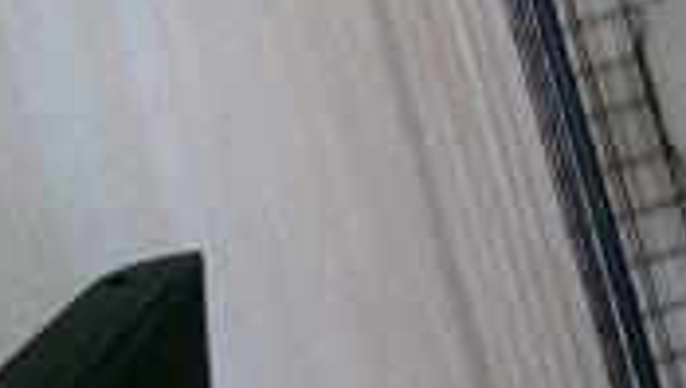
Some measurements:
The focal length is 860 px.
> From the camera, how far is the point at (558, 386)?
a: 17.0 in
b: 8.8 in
b
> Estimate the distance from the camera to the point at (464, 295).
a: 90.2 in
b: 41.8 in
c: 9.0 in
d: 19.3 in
c
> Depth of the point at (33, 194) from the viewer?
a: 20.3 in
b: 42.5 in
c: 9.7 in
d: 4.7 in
c
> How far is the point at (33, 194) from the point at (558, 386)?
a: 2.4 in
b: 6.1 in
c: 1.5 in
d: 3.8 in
b
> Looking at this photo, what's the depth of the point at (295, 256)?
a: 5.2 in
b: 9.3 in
b
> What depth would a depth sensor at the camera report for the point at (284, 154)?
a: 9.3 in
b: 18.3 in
a
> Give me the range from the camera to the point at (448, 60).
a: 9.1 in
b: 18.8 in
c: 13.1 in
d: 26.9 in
a
